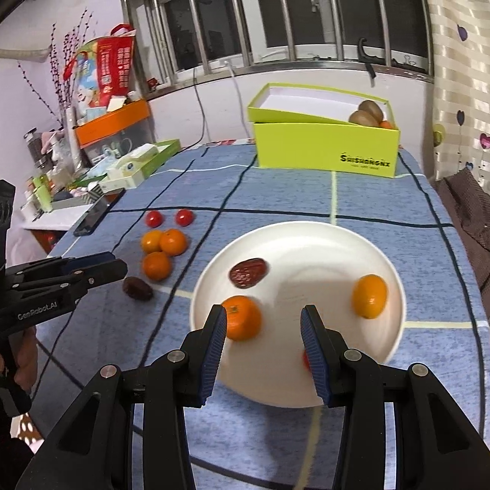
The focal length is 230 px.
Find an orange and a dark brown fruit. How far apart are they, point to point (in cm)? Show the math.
Orange: at (243, 312), depth: about 18.3 cm
Dark brown fruit: at (245, 274), depth: about 22.5 cm
Gap across the image: about 2.7 cm
Depth gap = 22.5 - 18.3 = 4.2 cm
Distance = sqrt(gap across the image^2 + depth gap^2) = sqrt(2.7^2 + 4.2^2) = 5.0 cm
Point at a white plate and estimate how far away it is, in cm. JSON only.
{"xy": [316, 262], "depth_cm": 24.5}
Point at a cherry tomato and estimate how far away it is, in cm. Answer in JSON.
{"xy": [184, 216], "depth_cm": 33.1}
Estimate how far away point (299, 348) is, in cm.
18.4
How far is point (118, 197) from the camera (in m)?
0.462
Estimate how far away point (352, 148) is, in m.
0.358
